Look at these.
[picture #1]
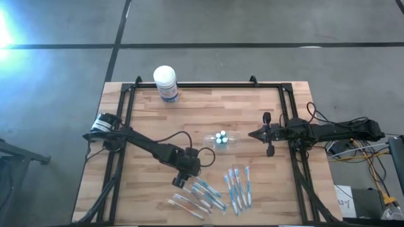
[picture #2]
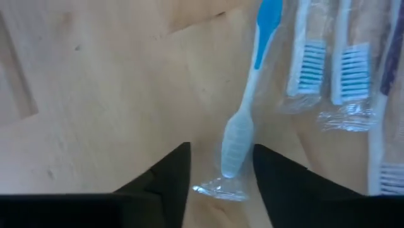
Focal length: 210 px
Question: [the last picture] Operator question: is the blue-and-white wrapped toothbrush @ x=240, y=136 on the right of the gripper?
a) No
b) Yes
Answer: b) Yes

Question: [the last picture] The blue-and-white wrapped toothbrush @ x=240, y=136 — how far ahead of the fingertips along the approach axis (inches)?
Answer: 0.4 inches

